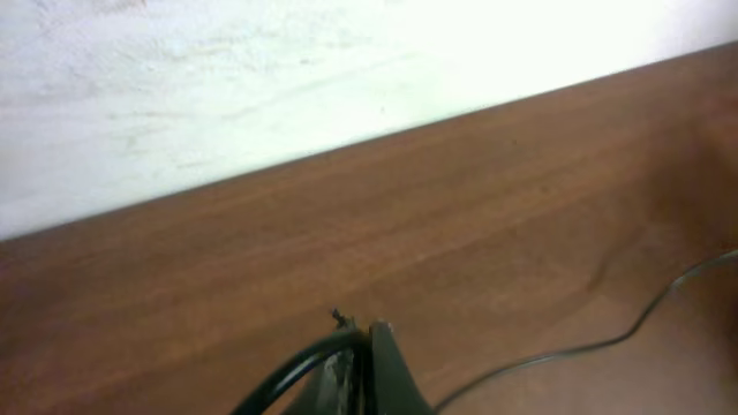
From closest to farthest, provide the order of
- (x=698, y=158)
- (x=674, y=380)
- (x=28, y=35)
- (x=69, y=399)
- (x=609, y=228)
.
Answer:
(x=28, y=35), (x=69, y=399), (x=674, y=380), (x=609, y=228), (x=698, y=158)

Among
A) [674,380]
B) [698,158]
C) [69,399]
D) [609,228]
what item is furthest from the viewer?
[698,158]

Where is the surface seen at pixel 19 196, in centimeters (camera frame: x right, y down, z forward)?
(-28.2, -0.9, 29.8)

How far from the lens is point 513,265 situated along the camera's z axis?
1.112 feet

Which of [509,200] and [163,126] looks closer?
[163,126]

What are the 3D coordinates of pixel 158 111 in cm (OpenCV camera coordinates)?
(-16.4, -7.6, 29.0)

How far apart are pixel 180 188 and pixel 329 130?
0.516 ft

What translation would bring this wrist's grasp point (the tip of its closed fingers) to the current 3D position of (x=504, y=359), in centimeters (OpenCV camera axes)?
(10.7, 8.5, 19.8)

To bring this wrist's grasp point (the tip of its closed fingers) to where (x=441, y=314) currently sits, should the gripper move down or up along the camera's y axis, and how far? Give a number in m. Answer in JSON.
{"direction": "down", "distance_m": 0.054}

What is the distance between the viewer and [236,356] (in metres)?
0.277

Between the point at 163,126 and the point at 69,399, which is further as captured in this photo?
the point at 163,126

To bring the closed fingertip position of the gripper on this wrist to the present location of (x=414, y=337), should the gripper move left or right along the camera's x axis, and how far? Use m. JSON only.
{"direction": "right", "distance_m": 0.036}

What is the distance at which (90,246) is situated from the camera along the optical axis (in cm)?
31.2

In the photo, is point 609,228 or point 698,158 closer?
point 609,228

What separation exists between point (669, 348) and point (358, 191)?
0.300 metres

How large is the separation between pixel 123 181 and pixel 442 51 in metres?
0.319

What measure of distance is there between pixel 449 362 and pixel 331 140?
24.6 centimetres

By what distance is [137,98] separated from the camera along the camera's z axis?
275mm

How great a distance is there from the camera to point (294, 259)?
12.71 inches

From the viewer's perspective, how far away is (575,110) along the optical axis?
1.535ft

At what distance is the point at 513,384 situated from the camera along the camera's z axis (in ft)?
0.931

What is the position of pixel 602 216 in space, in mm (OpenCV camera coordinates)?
(238, 8, 380)

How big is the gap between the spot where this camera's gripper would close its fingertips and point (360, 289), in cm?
22.1

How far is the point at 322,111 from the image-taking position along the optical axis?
1.195 feet

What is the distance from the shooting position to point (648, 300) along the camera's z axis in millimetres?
333

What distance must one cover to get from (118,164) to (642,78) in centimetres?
64.5

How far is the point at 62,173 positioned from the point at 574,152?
0.499m
